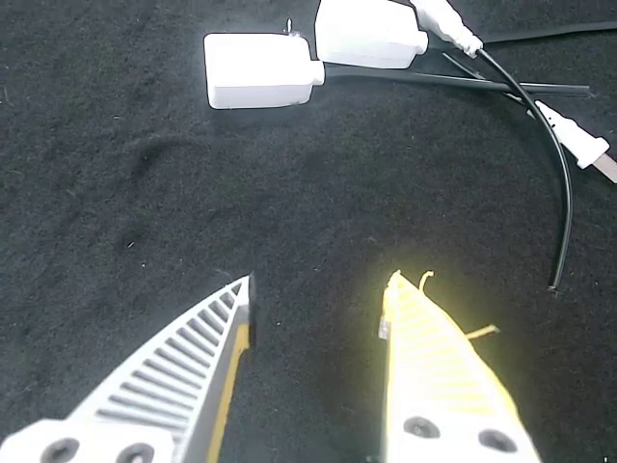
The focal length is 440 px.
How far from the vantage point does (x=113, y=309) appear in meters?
0.179

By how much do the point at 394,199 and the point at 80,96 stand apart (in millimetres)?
156

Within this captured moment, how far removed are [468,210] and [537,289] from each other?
0.045 metres

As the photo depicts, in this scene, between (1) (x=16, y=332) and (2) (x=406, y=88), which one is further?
(2) (x=406, y=88)

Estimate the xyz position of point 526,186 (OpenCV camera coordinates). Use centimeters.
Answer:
(10.9, -1.8, 20.9)

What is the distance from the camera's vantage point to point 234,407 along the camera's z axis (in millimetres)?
170

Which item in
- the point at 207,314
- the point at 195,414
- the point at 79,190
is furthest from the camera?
the point at 79,190

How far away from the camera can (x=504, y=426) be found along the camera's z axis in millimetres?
76

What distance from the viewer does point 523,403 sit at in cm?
17.8

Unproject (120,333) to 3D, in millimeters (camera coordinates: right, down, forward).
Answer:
(-71, 44, 176)

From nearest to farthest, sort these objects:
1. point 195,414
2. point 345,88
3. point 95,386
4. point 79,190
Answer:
point 195,414
point 95,386
point 79,190
point 345,88

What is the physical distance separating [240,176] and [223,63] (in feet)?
0.163

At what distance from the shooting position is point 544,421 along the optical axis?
6.94 inches

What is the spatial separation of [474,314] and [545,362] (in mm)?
34

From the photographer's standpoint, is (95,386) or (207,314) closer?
(207,314)

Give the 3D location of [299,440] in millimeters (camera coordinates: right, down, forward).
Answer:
(1, 82, 168)

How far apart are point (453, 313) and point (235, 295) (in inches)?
4.29

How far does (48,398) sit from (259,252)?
0.098 m

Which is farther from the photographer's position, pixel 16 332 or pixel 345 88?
pixel 345 88

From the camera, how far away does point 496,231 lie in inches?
7.93

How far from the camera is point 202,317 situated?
0.110m

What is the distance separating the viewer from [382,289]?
189 mm

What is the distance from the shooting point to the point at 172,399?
0.084 m
